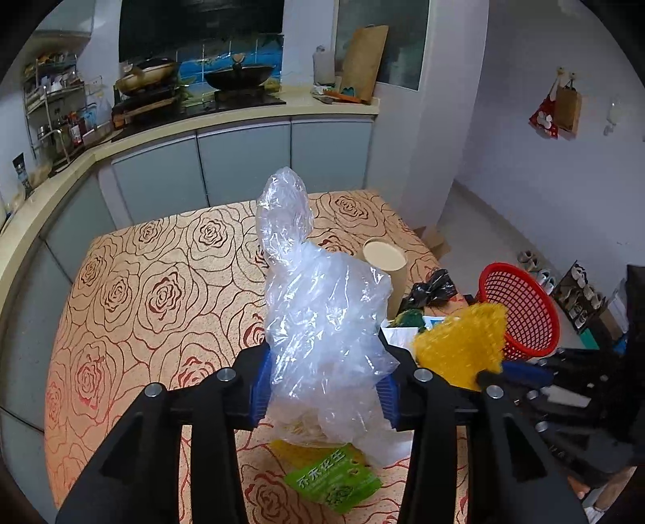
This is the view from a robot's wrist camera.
(1) Is the point at (x=350, y=387) less than 5.7 cm out from the lens?
Solution: No.
(2) What is the Euclidean distance between the point at (x=356, y=301) and the point at (x=134, y=189)? A rough figure will do.
Solution: Approximately 102 cm.
(3) quick q: the point at (x=470, y=200) farther from cam than the point at (x=228, y=394)?
Solution: Yes.
(4) What's the distance from my viewpoint to the point at (x=330, y=267)? A rough figure will do.
Solution: Approximately 11 cm.
(5) whats closer to the camera the point at (x=356, y=301) or the point at (x=134, y=189)
Solution: The point at (x=356, y=301).
(6) Let me check the distance from the point at (x=330, y=267) to the point at (x=350, y=387). A rough figure will do.
Solution: Approximately 5 cm.
(7) What's the depth to the point at (x=375, y=255)? A rough figure will do.
Solution: Approximately 26 cm.
